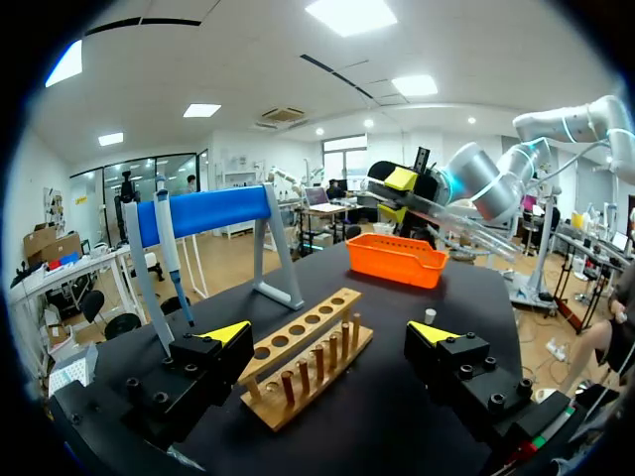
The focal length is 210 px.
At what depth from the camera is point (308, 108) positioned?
344.2 cm

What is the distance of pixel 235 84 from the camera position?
2.070 meters

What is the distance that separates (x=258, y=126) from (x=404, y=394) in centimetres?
517.7

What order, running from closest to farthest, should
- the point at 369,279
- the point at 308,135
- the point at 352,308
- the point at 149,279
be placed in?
the point at 149,279 < the point at 352,308 < the point at 369,279 < the point at 308,135

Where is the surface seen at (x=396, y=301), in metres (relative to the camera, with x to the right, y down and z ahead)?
(0.159, 0.125, 0.467)

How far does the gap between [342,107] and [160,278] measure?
427.4 centimetres

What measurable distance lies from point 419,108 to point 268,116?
9.833 ft

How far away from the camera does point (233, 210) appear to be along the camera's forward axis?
0.352 meters

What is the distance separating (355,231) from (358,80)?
2.267 m

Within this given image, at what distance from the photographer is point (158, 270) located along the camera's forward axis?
2.182 metres

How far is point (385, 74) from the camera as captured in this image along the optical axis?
6.825 ft

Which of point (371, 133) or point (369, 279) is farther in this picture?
point (371, 133)

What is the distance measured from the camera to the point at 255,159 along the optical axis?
15.259 feet

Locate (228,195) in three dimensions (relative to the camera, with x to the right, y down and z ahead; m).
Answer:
(-0.181, -0.096, 0.345)

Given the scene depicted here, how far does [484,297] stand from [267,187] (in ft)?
1.971

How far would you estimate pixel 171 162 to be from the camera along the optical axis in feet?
13.262

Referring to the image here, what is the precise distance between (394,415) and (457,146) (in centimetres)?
548.9

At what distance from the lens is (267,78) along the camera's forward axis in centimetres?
209.9

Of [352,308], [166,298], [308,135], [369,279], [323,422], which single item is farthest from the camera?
[308,135]

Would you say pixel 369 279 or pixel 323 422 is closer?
pixel 323 422

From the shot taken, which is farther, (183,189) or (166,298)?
(183,189)

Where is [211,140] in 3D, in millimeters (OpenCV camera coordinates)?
(-2649, -2468, 3797)

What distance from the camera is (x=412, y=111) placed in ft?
10.587
